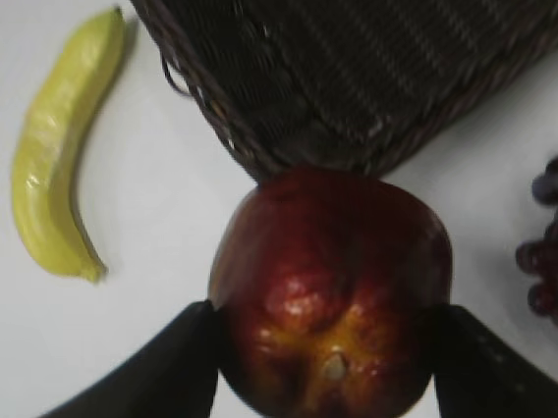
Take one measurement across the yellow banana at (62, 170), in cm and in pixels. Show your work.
Real size ≈ 16.9 cm
Edge pixels: (54, 274), (75, 29)
Size in pixels = √((75 - 54)² + (274 - 29)²) = 246 px
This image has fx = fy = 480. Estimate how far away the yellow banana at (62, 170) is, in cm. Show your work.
Depth = focal length · real size / size in pixels = 480 · 16.9 / 246 = 33.0 cm
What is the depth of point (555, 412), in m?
0.073
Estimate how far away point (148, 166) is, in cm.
34.5
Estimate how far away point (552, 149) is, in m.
0.292
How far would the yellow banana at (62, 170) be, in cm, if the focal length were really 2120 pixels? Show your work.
Depth = focal length · real size / size in pixels = 2120 · 16.9 / 246 = 145.6 cm
